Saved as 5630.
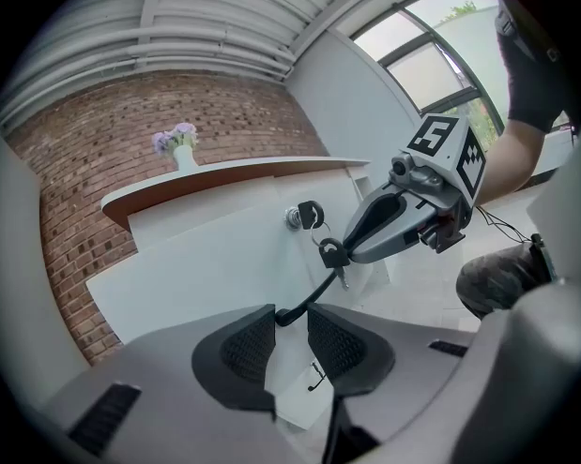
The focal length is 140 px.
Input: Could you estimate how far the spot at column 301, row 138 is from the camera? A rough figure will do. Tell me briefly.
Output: Depth: 149 cm.
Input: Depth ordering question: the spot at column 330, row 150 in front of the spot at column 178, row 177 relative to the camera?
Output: no
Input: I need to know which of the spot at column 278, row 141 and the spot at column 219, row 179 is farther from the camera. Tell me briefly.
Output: That's the spot at column 278, row 141.
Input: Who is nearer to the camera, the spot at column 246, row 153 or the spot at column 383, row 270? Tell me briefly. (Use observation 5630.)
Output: The nearer one is the spot at column 383, row 270.
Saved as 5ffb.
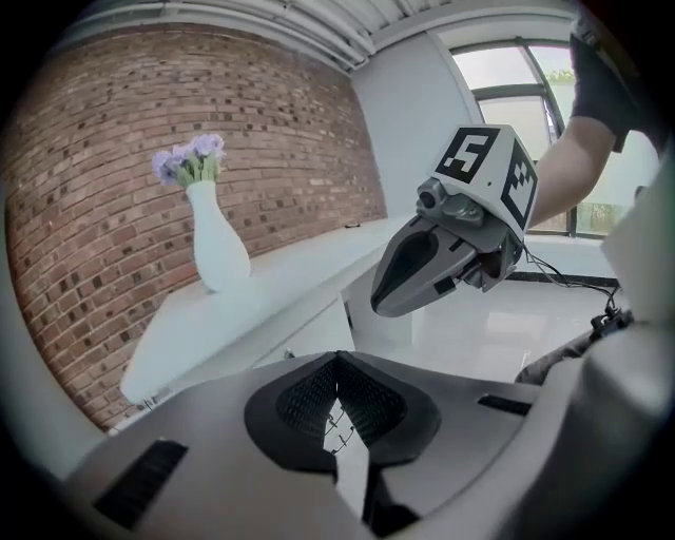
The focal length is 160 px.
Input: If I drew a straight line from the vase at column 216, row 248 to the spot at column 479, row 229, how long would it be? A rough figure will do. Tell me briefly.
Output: Best guess: 38 cm.
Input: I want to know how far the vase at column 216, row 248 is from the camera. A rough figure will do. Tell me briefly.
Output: 26 cm.
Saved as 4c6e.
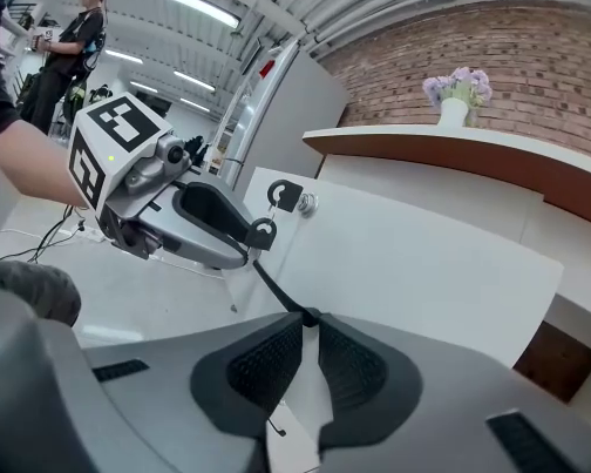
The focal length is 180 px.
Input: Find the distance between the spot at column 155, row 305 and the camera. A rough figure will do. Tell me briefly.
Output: About 65 cm from the camera.
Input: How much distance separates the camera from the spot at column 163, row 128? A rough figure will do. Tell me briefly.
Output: 14 cm, roughly.
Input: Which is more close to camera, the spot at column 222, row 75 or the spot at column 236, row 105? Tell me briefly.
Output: I'd say the spot at column 236, row 105.
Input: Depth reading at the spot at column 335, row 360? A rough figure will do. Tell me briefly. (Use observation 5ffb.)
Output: Around 10 cm.
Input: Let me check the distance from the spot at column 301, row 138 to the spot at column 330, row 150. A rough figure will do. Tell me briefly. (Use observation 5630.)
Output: It comes to 48 cm.
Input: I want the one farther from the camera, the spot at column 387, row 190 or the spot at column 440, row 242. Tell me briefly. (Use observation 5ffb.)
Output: The spot at column 387, row 190 is the farther one.
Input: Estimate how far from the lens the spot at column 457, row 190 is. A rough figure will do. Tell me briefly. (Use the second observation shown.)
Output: Somewhere near 11 cm.
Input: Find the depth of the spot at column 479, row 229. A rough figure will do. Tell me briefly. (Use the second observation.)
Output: About 11 cm from the camera.
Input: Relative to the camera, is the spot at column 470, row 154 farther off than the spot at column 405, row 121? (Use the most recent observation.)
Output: no
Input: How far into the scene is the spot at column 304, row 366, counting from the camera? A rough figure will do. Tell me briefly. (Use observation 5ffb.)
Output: About 9 cm.
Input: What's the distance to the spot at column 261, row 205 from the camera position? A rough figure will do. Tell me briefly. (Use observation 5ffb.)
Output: It's roughly 76 cm from the lens.
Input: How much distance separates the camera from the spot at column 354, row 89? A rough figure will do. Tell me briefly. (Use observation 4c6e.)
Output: I'd estimate 115 cm.
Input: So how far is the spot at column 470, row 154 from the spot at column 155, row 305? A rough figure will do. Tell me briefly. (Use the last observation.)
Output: Somewhere around 101 cm.
